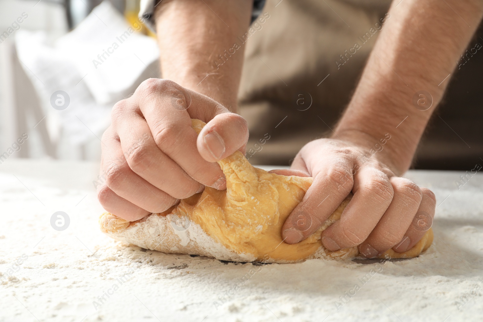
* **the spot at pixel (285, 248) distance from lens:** 38 cm
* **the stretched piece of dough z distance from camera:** 37 cm
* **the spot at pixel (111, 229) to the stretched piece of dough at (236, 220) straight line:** 10 cm
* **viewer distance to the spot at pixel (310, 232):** 38 cm
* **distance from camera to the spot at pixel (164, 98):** 36 cm
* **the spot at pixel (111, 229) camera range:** 39 cm
